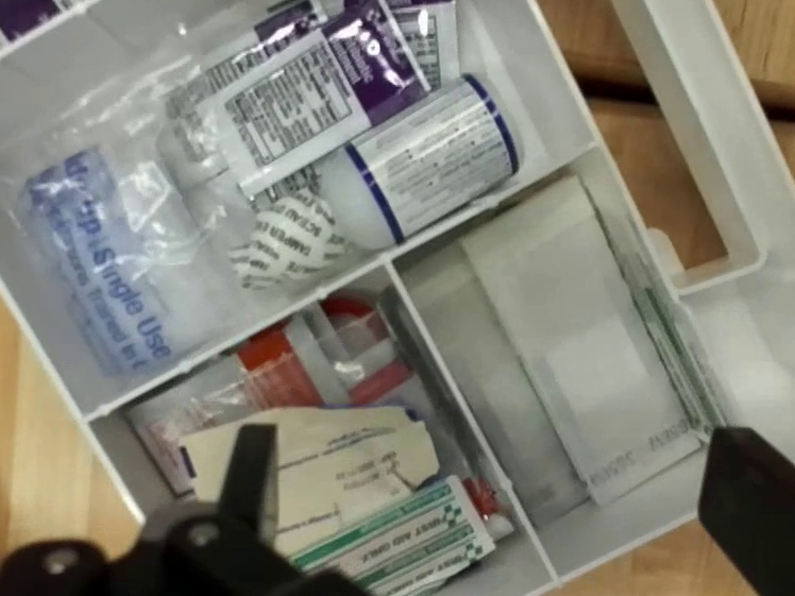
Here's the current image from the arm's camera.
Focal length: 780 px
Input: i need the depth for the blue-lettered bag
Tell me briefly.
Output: It's 23.3 centimetres away.
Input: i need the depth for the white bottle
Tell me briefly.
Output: It's 21.2 centimetres away.
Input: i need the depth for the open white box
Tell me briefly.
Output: It's 24.6 centimetres away.
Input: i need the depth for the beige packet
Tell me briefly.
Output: It's 22.4 centimetres away.
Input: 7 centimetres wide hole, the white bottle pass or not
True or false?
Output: true
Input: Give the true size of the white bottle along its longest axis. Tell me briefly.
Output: close to 5.3 centimetres
